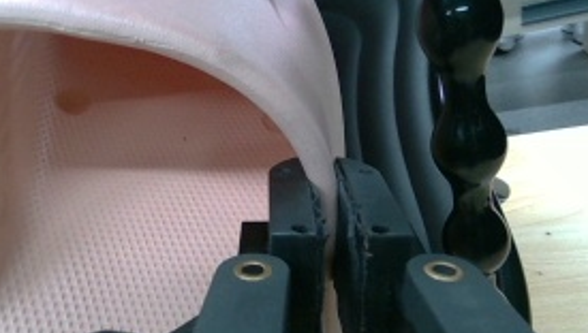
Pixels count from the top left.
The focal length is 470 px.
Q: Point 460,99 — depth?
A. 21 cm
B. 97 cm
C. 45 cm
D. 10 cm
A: D. 10 cm
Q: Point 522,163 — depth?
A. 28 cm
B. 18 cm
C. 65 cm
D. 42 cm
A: D. 42 cm
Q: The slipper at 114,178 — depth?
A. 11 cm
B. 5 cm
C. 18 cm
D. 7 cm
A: C. 18 cm
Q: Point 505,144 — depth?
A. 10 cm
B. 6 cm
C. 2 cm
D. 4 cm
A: A. 10 cm
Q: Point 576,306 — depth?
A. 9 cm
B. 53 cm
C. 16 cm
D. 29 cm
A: D. 29 cm
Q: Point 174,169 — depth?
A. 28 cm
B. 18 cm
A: B. 18 cm
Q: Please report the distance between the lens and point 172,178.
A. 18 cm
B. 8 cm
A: A. 18 cm
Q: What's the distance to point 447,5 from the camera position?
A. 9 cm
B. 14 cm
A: A. 9 cm
